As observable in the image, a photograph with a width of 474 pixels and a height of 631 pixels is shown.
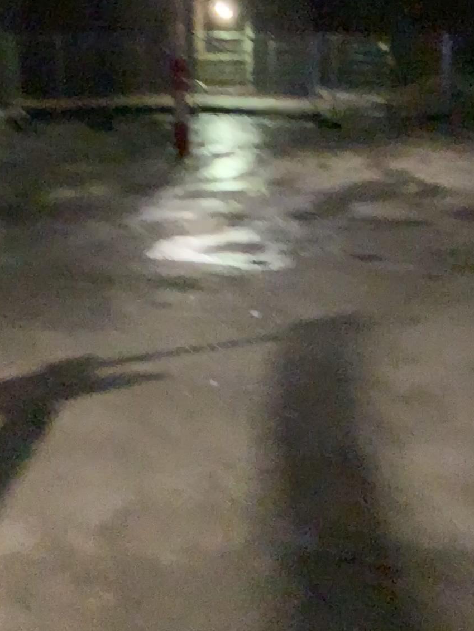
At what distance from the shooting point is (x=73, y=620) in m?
2.64

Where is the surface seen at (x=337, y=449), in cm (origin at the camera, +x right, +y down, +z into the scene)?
(41, 55, 360)

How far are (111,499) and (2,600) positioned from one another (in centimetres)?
63

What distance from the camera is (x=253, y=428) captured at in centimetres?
382

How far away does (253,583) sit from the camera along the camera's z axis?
278cm

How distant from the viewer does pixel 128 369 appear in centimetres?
452

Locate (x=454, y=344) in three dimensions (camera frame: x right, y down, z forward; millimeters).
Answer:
(1191, 161, 4796)

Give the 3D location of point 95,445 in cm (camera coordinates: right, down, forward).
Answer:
(-59, 54, 373)

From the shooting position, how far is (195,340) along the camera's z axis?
16.3ft

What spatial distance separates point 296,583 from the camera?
2.77 metres

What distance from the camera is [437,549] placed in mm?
2891

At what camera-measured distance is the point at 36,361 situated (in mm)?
4679

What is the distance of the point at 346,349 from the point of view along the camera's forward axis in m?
4.78
